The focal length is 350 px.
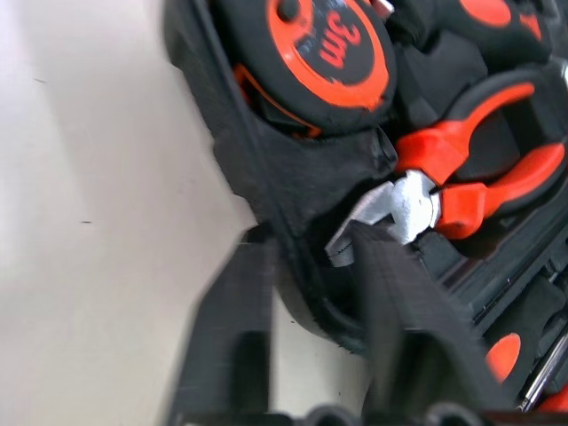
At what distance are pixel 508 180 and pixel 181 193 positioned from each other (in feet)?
0.413

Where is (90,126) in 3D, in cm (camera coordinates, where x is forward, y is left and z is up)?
(10.7, 5.9, 2.7)

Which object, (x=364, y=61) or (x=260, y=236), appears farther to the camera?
(x=364, y=61)

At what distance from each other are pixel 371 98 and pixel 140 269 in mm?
91

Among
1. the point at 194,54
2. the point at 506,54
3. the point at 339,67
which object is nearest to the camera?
the point at 194,54

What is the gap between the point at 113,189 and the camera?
107mm

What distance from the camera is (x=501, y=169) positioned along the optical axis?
15.0cm

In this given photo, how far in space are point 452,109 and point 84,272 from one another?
13.9cm

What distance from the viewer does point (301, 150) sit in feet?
0.330

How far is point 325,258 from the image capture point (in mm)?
100

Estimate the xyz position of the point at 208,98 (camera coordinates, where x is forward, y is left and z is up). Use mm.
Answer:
(93, 20, 31)

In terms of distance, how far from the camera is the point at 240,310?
0.065 meters

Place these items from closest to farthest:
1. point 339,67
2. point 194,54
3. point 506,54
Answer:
point 194,54, point 339,67, point 506,54

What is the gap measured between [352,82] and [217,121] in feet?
0.151

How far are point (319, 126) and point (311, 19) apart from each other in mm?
35

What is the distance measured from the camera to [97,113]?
0.108 m

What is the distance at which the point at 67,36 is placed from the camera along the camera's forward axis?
4.28 inches

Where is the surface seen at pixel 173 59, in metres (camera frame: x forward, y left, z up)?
(0.100, 0.032, 0.045)

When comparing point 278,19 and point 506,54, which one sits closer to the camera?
point 278,19

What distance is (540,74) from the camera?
0.152 m

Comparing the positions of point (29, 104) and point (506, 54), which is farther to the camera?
point (506, 54)

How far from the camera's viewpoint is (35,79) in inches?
4.04

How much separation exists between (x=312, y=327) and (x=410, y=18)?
4.72 inches
